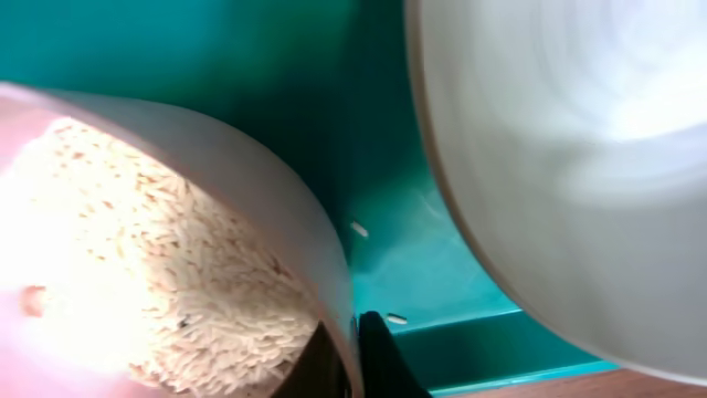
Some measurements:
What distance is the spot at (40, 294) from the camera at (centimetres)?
About 11.1cm.
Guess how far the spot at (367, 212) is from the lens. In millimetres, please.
About 102mm.
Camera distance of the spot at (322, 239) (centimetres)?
About 8.6cm.
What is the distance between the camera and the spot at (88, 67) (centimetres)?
About 8.8cm.
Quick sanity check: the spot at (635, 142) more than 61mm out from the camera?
Yes.
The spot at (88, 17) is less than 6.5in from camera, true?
Yes.
